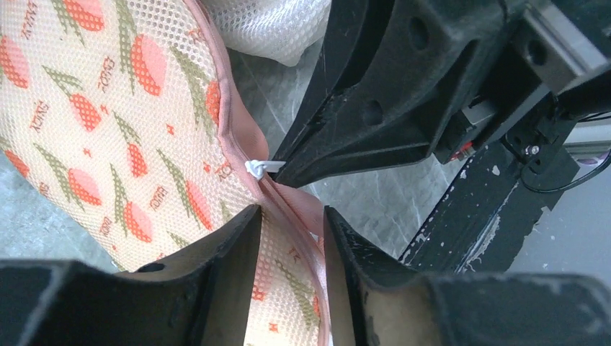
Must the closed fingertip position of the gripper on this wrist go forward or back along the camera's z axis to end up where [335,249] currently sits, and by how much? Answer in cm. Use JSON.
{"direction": "back", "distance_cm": 5.2}

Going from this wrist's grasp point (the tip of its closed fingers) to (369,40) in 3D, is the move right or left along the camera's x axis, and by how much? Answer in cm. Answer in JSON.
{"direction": "right", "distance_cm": 2.6}

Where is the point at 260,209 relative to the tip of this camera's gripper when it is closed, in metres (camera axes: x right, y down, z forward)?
(-0.014, -0.002, -0.006)

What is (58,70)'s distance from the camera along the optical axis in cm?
18.0

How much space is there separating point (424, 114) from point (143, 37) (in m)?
0.141

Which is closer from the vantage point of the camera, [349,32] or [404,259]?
[349,32]

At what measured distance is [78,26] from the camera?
164mm

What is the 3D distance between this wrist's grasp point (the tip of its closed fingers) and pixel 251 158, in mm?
33

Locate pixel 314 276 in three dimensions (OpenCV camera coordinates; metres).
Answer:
(0.005, 0.049, 0.149)

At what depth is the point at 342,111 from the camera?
11.3 cm

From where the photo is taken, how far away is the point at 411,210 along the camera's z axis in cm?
31.3

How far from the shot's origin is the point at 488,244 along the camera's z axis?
0.330 m

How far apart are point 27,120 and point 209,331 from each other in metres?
0.210

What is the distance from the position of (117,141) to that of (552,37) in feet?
0.669

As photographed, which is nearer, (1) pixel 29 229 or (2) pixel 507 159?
(1) pixel 29 229

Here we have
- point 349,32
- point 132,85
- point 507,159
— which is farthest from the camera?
point 507,159

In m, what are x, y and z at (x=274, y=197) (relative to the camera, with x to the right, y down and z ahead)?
(-0.014, 0.010, 0.145)

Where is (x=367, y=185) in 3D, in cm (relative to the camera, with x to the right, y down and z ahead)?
(6.1, 1.0, 30.1)

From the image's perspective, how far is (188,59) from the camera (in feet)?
0.499

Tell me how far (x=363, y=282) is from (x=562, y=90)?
0.204 feet

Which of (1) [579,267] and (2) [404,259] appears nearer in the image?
(2) [404,259]

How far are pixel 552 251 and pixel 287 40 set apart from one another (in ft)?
1.232

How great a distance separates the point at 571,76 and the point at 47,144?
259mm

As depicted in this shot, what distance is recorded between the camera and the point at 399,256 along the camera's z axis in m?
0.311

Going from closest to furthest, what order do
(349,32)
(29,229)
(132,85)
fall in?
(349,32) → (132,85) → (29,229)

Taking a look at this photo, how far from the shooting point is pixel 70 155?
0.654 feet

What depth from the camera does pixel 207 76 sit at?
0.492ft
